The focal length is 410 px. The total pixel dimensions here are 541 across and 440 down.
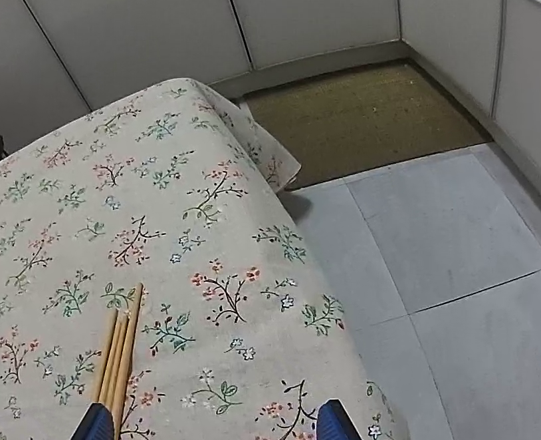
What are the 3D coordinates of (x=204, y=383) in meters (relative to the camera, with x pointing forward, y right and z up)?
(0.254, -0.043, -0.107)

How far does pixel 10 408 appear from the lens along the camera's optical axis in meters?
0.264

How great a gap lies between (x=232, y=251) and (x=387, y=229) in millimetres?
454

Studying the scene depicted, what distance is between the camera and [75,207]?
40.4 centimetres

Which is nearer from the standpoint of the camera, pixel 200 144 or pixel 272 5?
pixel 200 144

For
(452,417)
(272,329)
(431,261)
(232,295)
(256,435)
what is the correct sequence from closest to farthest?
1. (256,435)
2. (272,329)
3. (232,295)
4. (452,417)
5. (431,261)

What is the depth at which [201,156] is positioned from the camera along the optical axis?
40.6 centimetres

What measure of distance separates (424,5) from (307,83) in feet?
1.253

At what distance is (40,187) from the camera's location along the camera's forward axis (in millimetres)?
446

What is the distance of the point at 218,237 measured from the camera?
0.334 meters

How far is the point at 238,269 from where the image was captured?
308 mm

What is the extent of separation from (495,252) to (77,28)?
3.083ft

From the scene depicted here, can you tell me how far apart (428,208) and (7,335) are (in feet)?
2.249

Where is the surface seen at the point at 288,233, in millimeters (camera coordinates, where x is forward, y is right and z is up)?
(348, 15, -11)

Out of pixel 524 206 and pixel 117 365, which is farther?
pixel 524 206

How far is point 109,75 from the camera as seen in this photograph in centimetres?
88.2

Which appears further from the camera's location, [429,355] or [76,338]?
[429,355]

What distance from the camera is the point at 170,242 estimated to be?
1.129ft

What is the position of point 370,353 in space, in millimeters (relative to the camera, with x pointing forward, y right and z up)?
(571, 152, -190)

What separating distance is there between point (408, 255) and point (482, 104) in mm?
387

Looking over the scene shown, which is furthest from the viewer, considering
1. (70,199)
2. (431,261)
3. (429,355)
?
(431,261)

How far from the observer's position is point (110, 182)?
415 millimetres

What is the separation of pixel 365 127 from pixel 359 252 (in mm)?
344
